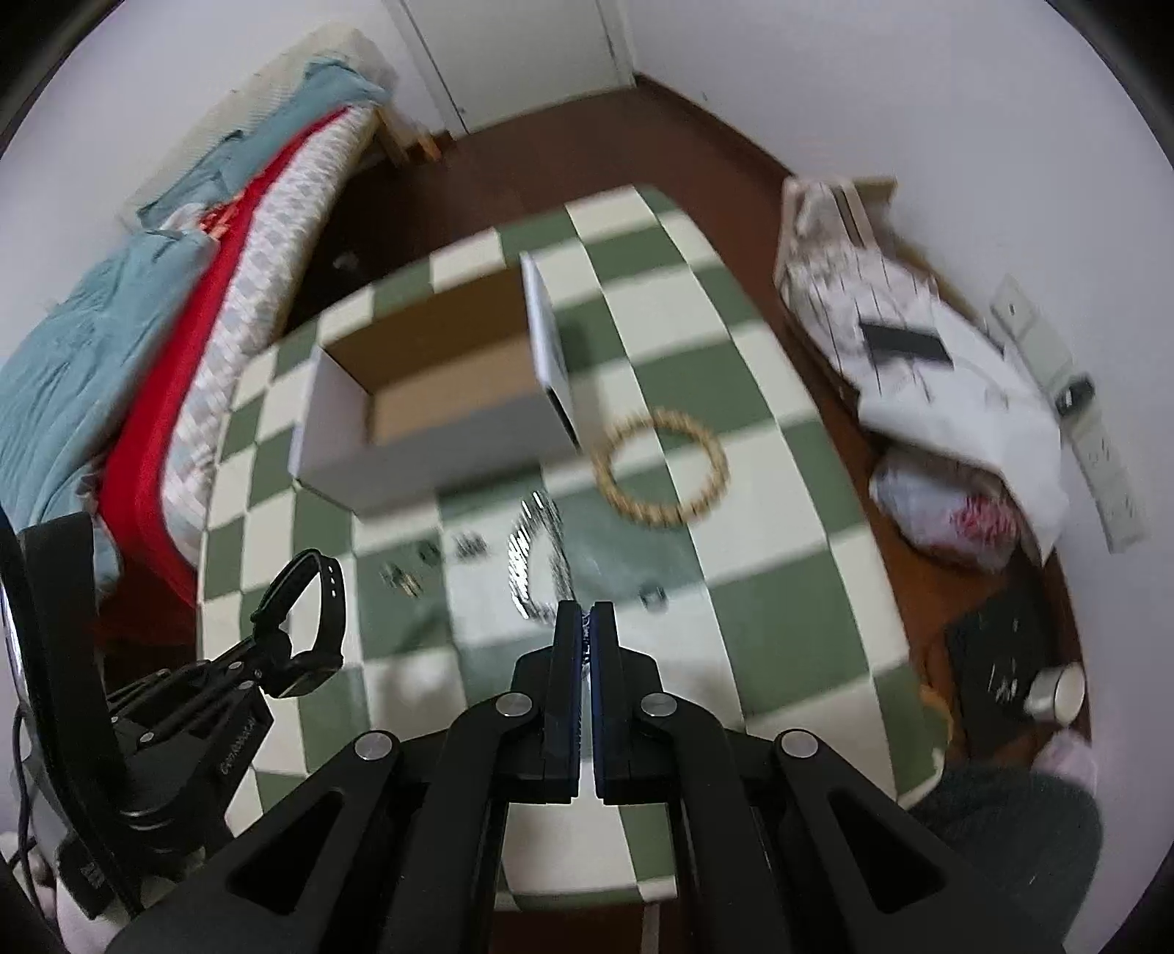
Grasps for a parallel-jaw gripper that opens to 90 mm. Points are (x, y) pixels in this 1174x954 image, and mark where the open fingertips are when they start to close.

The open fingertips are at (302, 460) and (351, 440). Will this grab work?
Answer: Yes

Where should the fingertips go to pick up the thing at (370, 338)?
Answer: [[516, 381], [605, 410]]

